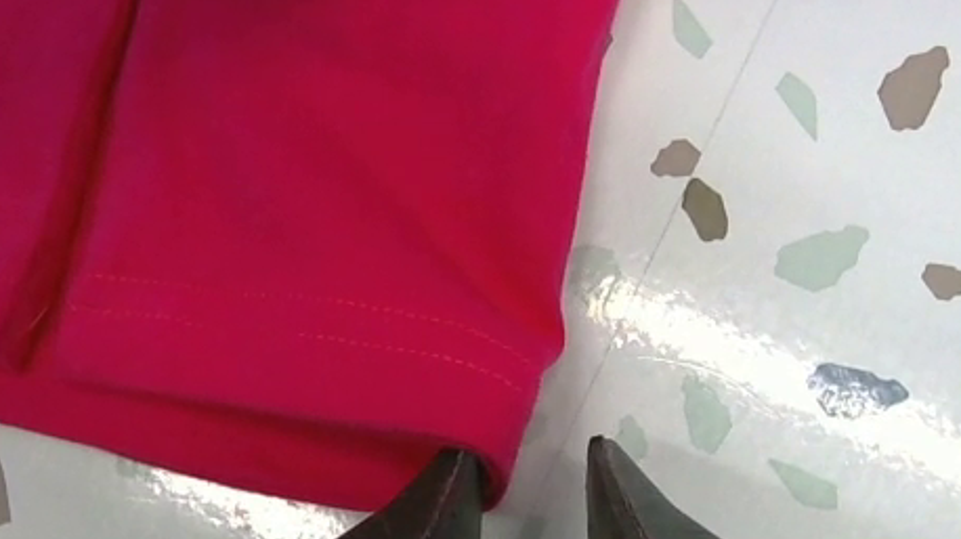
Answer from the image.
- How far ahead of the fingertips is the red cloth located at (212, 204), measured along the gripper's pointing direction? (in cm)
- 5 cm or so.
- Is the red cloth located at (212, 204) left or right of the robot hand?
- From what I can see, left.
